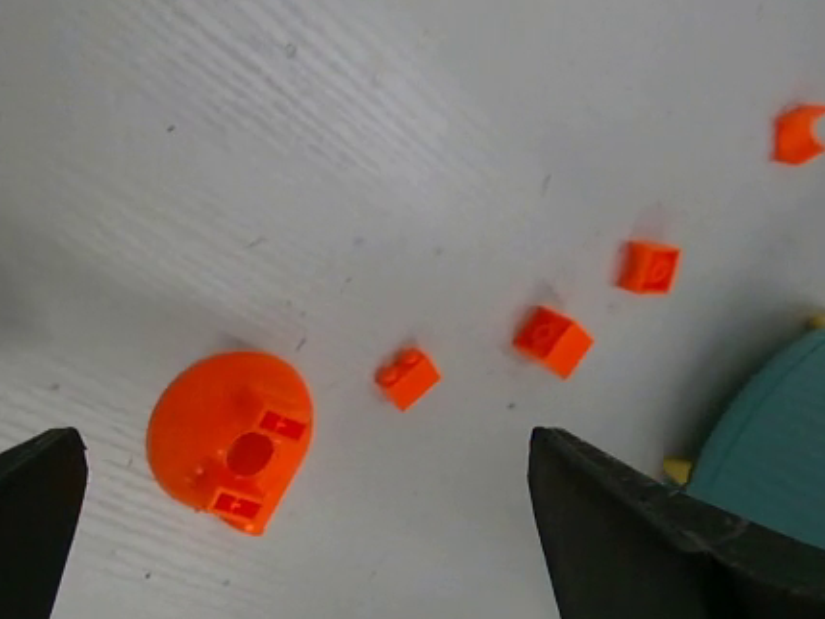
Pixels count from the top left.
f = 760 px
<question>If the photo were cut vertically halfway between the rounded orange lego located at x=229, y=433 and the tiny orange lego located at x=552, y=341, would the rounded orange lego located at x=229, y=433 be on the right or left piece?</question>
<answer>left</answer>
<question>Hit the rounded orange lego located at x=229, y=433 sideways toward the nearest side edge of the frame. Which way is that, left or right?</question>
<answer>left</answer>
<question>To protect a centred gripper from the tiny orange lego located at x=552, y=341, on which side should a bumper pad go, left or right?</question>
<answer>right</answer>
